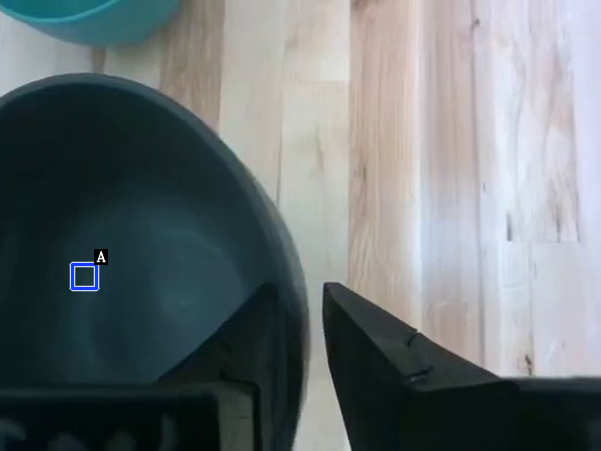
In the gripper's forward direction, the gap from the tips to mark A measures 1.9 inches.
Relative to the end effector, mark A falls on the left.
